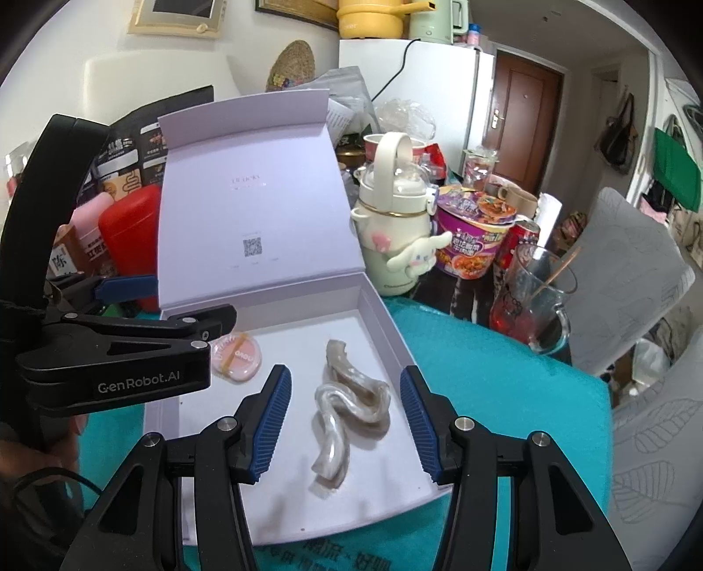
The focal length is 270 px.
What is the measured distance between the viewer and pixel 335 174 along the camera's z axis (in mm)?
294

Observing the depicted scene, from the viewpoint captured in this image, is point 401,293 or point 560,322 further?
point 401,293

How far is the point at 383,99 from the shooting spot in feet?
2.244

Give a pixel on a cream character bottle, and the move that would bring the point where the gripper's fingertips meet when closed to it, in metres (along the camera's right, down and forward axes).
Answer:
(396, 220), offset (0.051, -0.118, 0.137)

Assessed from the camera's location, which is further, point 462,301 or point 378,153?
point 462,301

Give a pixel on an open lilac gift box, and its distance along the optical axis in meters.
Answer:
(382, 316), 0.248 meters

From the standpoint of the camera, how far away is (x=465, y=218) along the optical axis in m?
0.310

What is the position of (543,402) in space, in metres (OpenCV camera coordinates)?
(0.205, 0.107, 0.210)

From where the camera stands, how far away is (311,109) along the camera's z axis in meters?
0.287

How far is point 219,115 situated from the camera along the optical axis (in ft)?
0.825

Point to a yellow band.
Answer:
(226, 361)

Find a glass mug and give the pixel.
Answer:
(536,299)

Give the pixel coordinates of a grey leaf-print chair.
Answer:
[633,281]

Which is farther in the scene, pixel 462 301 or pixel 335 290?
pixel 462 301

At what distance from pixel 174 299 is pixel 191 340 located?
0.581 ft

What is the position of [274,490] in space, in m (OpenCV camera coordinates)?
(-0.056, 0.151, 0.171)

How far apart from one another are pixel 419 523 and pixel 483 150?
71.1cm

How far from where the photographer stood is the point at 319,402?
0.197 meters

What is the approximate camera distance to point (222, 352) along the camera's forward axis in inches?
9.83

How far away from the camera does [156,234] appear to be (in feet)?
0.820

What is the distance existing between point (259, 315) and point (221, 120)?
0.251 meters

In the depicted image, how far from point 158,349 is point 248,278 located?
17.2 cm

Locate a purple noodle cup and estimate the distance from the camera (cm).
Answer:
(475, 237), 32.4 cm
